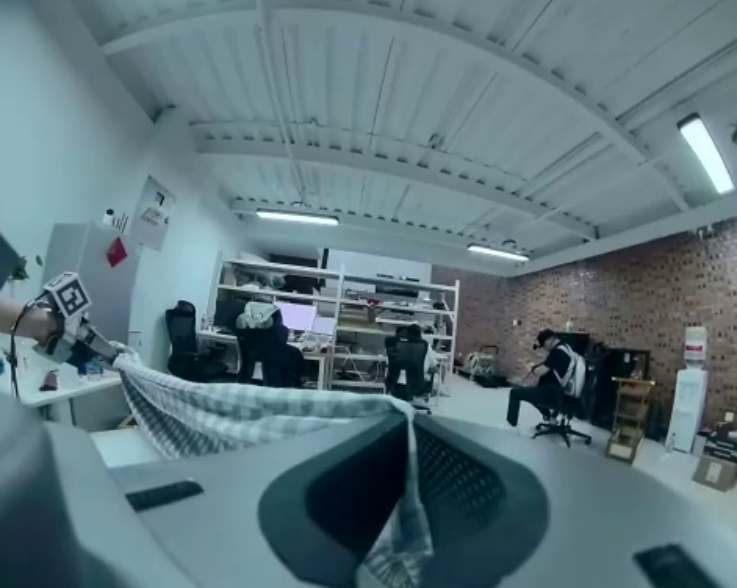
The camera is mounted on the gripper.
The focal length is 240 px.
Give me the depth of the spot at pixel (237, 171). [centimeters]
About 283.9 centimeters.

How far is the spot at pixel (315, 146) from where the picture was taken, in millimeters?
About 2260 millimeters.

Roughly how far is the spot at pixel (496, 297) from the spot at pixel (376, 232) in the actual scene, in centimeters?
About 321.5 centimeters.

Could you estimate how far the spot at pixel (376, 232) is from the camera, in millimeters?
About 4187 millimeters.

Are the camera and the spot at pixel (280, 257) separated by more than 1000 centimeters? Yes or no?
No.

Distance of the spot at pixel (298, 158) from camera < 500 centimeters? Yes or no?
Yes.

